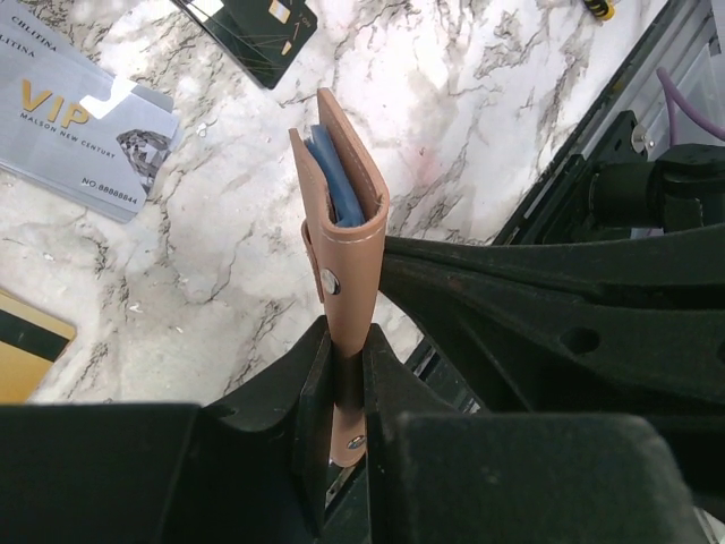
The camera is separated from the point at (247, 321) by 27 centimetres.
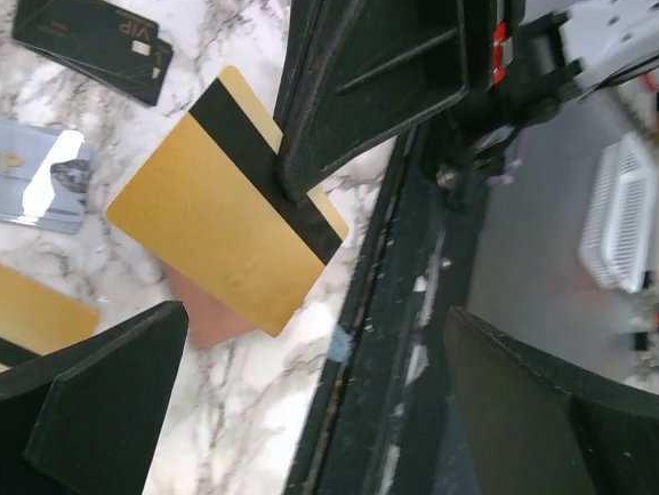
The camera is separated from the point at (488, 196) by 55 centimetres.
